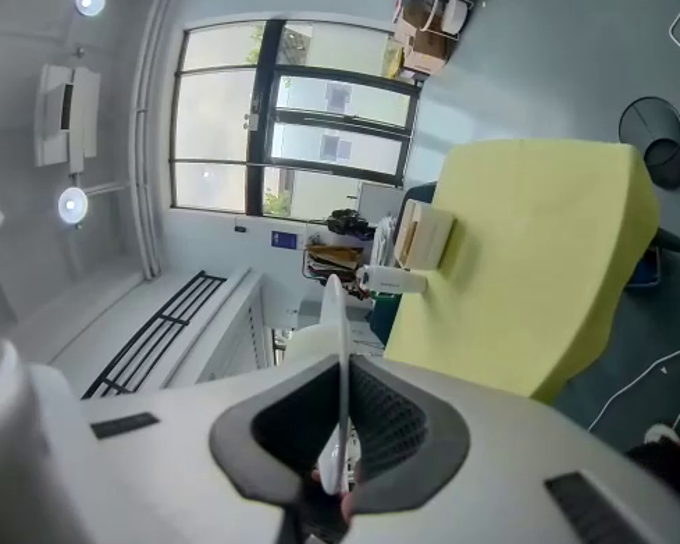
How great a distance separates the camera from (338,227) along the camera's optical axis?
10.148 feet

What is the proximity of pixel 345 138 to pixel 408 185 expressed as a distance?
4.302 ft

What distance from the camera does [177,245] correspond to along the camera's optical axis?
148.01 inches

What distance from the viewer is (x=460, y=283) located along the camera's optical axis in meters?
0.534

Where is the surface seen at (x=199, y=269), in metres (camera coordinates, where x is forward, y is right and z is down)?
(3.998, -2.960, -0.027)

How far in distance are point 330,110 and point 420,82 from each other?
1578 millimetres

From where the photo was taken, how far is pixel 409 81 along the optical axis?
2.526 metres

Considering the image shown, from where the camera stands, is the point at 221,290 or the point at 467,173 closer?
the point at 467,173

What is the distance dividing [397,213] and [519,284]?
299.3 centimetres

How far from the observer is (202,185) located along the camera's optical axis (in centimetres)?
350.9

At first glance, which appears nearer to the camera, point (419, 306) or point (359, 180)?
point (419, 306)

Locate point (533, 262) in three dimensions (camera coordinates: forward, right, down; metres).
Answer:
(0.302, 0.356, -0.013)

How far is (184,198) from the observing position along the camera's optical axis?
3636 mm

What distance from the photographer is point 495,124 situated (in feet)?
3.804

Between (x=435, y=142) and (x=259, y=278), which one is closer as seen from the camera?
(x=435, y=142)

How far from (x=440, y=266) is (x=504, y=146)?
40.5 centimetres

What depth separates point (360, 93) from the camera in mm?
2726
